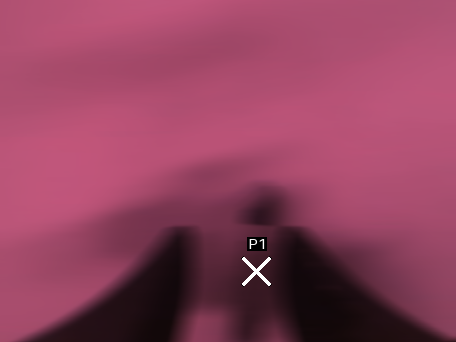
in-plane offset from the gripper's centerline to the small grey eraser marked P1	Right by 7 millimetres, then down by 7 millimetres
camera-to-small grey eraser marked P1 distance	121 millimetres
